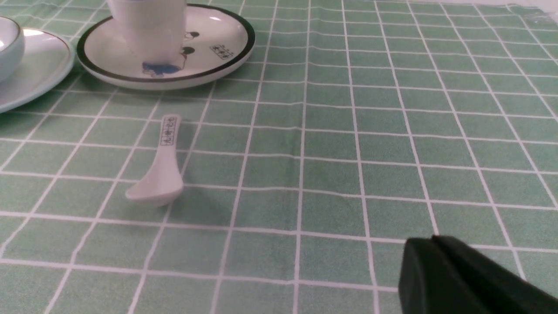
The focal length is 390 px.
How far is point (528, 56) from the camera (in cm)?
46.0
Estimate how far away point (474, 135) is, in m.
0.353
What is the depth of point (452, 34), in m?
0.501
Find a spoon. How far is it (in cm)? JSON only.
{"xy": [158, 189], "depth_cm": 27.6}
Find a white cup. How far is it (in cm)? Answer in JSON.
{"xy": [150, 20], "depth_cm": 38.2}
